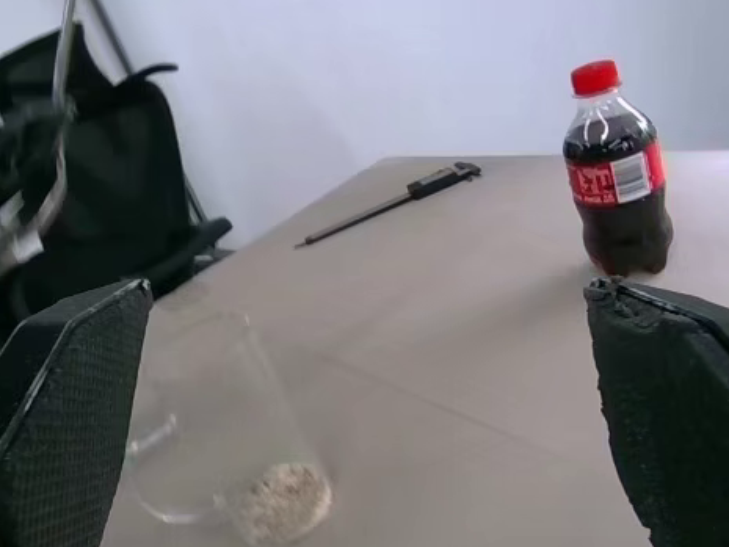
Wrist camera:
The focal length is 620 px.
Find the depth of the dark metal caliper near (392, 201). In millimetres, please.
Looks like 742 mm.
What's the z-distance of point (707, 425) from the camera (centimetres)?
7.2 cm from the camera.
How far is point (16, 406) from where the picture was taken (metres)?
Looks like 0.059 m.
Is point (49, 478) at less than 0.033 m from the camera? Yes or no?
No
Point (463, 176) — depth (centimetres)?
Around 73.1 cm.
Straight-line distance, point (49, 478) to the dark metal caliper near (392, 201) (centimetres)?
I get 69.2 cm.
